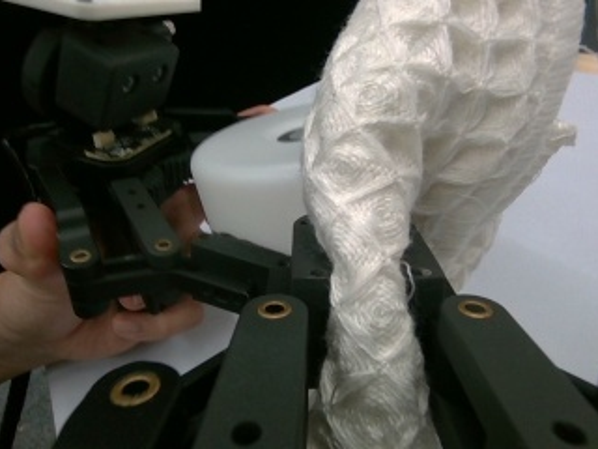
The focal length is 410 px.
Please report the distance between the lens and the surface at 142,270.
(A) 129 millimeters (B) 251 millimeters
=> (A) 129 millimeters
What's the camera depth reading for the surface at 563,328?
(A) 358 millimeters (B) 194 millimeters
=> (B) 194 millimeters
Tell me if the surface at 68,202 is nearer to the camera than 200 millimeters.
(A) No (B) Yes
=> (B) Yes
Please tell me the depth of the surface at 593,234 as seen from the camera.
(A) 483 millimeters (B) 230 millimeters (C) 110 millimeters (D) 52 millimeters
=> (B) 230 millimeters
